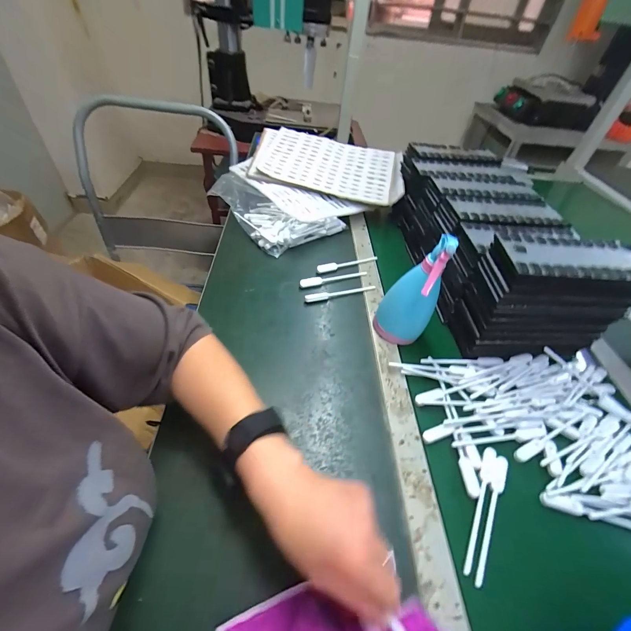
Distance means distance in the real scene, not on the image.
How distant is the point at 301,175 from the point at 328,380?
518mm

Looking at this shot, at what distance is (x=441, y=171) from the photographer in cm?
64.2

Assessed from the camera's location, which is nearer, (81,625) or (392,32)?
(81,625)

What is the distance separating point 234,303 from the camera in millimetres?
553

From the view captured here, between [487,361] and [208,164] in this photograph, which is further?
[208,164]

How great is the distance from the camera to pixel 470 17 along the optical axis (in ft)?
6.370

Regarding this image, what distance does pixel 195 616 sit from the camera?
283mm

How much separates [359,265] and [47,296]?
52.3 cm

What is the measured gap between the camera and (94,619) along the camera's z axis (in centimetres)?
22.9

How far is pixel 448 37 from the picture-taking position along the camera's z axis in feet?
5.870

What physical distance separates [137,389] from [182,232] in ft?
3.106

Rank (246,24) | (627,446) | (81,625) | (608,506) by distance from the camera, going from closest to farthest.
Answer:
(81,625), (608,506), (627,446), (246,24)

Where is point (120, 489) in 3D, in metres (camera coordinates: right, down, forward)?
(-0.167, 0.149, 0.266)

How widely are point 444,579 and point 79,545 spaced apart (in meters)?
0.329

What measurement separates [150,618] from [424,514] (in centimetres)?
28.5

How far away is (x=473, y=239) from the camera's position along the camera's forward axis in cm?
48.8

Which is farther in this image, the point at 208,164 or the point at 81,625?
the point at 208,164

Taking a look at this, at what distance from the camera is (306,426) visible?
412mm

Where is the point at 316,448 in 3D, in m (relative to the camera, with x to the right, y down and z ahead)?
(0.002, 0.168, 0.395)

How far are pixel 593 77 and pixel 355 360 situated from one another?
2.459m

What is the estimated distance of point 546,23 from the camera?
172.3cm

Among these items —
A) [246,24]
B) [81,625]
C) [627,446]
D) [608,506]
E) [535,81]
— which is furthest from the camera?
[535,81]

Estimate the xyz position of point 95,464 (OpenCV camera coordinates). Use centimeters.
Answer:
(-17.9, 12.1, 25.4)
